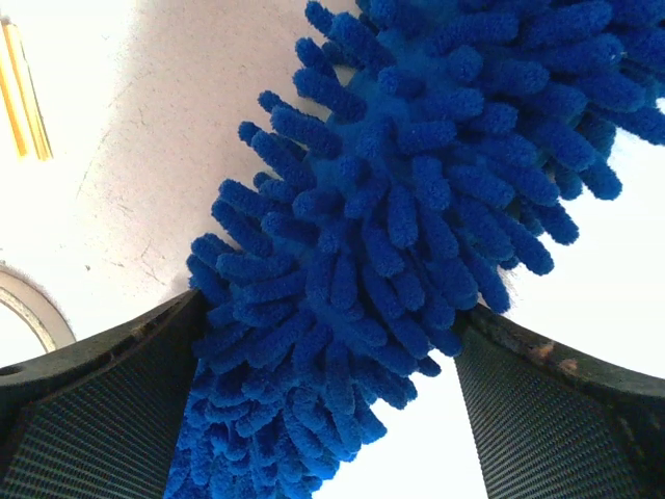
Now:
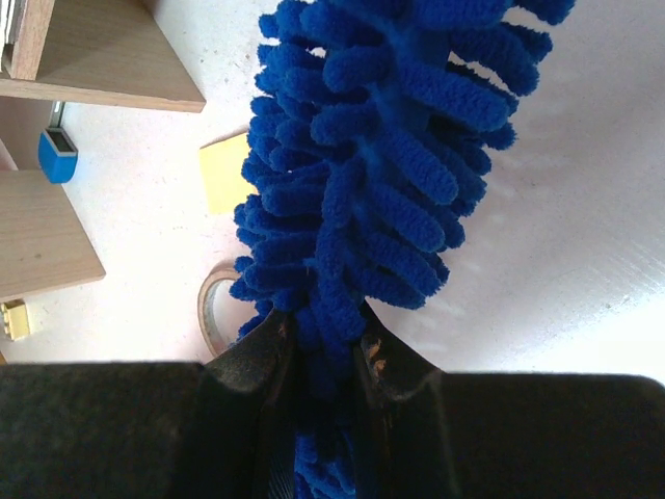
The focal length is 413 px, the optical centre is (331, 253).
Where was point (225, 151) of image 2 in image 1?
out of view
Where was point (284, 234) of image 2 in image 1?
moved
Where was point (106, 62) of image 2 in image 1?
out of view
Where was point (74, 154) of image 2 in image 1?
out of view
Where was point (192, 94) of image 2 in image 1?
out of view
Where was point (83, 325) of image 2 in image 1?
out of view
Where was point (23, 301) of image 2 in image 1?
out of view
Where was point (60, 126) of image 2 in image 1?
out of view
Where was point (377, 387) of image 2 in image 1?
on the gripper
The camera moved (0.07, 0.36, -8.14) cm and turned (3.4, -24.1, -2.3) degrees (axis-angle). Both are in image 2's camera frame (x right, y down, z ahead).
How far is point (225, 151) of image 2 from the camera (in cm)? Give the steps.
In image 1: out of view, so can't triangulate
Estimated depth: about 29.8 cm
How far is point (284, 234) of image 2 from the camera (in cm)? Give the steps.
In image 1: it moved, so can't triangulate
Estimated depth: about 11.2 cm
